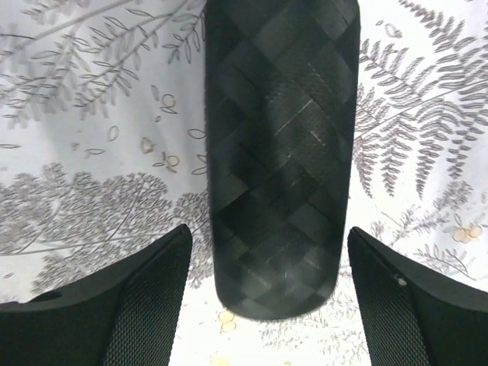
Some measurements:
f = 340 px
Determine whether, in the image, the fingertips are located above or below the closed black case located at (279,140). Below
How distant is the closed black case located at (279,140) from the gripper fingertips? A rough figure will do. Around 4 cm
